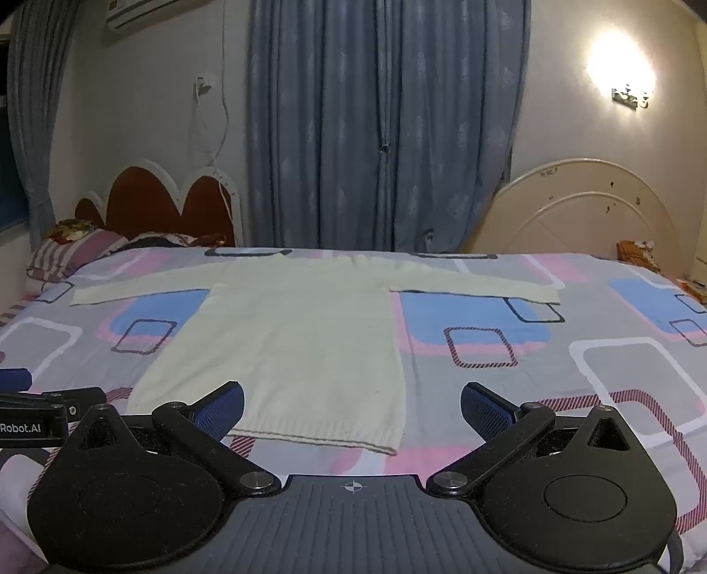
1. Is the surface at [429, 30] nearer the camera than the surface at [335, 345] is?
No
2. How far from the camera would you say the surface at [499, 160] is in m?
The surface at [499, 160] has a depth from the camera of 1.36 m.
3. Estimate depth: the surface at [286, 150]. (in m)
The camera sees the surface at [286, 150] at a depth of 1.45 m.
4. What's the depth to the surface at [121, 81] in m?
In camera coordinates, the surface at [121, 81] has a depth of 1.31 m.
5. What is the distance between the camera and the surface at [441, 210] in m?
The surface at [441, 210] is at a depth of 1.51 m.
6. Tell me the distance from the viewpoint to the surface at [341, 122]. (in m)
The distance between the lens and the surface at [341, 122] is 1.41 m.
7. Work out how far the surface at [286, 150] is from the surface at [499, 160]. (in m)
The surface at [499, 160] lies at a distance from the surface at [286, 150] of about 1.04 m.
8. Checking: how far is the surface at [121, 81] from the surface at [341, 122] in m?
Measured point to point, the surface at [121, 81] and the surface at [341, 122] are 1.52 m apart.
